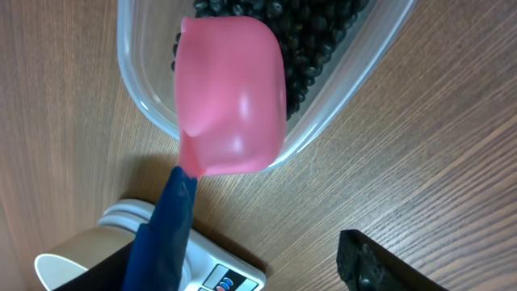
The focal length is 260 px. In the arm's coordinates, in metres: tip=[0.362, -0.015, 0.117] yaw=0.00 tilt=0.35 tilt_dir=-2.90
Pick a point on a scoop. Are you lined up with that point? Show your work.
Scoop: pixel (229, 78)
Where the gripper would land: (290, 164)
Gap right in the picture ≈ -0.020 m
Gap up in the picture ≈ 0.051 m
Picture right, in the arm's axes = (cos(yaw), sin(yaw)) = (cos(0.00), sin(0.00)) = (1.000, 0.000)
Picture up, in the arm's axes = (-sin(yaw), cos(yaw)) = (0.000, 1.000)
Move = gap right × picture right + gap up × picture up = -0.020 × (1.000, 0.000) + 0.051 × (0.000, 1.000) = (-0.020, 0.051) m
New position = tip + move = (0.362, -0.015) + (-0.020, 0.051) = (0.342, 0.036) m
Distance to move = √((-0.020)² + 0.051²) = 0.055 m
Lined up (within 0.02 m)? 0.055 ≥ 0.02, so no
